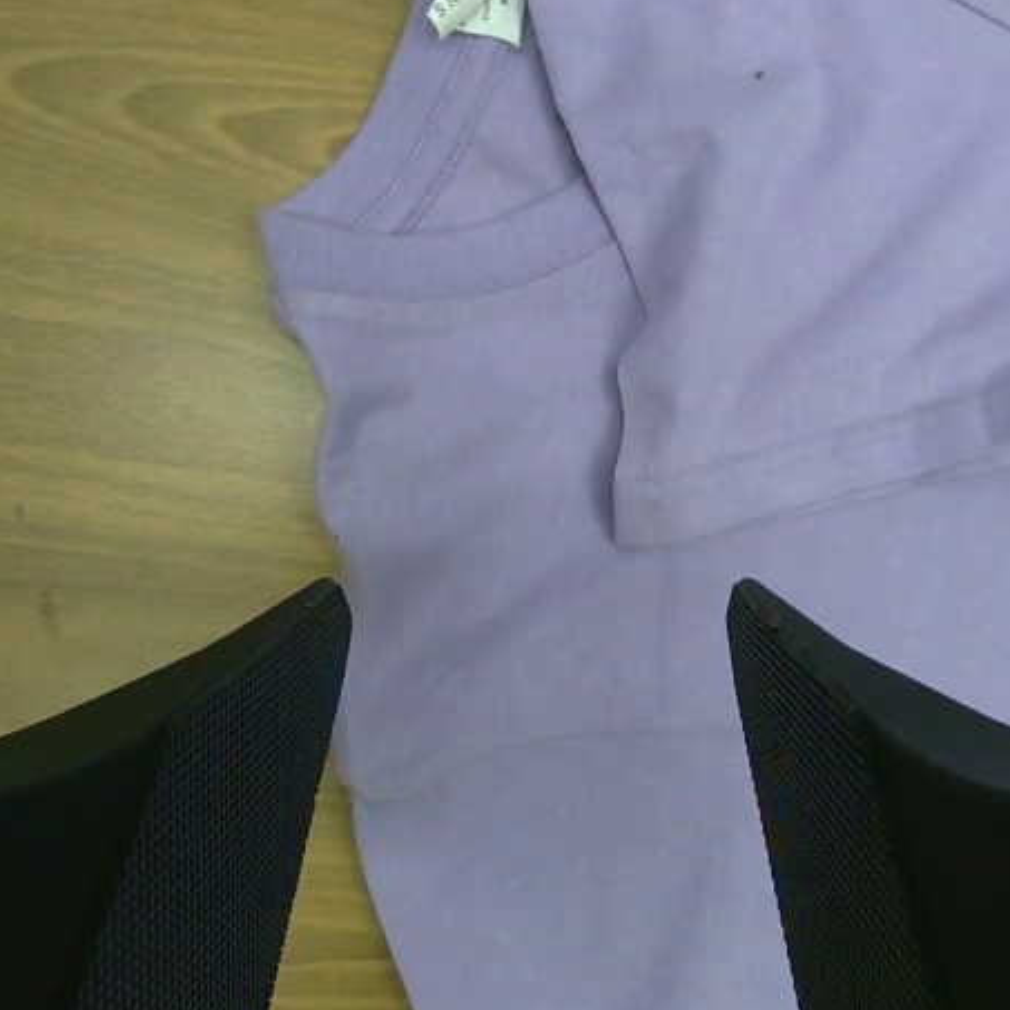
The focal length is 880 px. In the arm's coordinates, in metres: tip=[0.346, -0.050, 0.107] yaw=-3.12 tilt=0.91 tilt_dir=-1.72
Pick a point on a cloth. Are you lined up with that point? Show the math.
Cloth: pixel (542, 732)
Spot straight below the gripper: (480, 566)
Error right in the image ≈ 0.018 m
Error up in the image ≈ -0.046 m
Image right, in the arm's axes = (cos(yaw), sin(yaw)) = (cos(-3.12), sin(-3.12)) = (-1.000, -0.022)
Image up, in the arm's axes = (-sin(yaw), cos(yaw)) = (0.022, -1.000)
Move = error right × image right + error up × image up = 0.018 × (-1.000, -0.022) + (-0.046) × (0.022, -1.000) = (-0.019, 0.046) m
Target = tip + move = (0.346, -0.050) + (-0.019, 0.046) = (0.327, -0.004) m
Distance to move = √((-0.019)² + 0.046²) = 0.050 m
Lined up (within 0.02 m)? 0.050 ≥ 0.02, so no
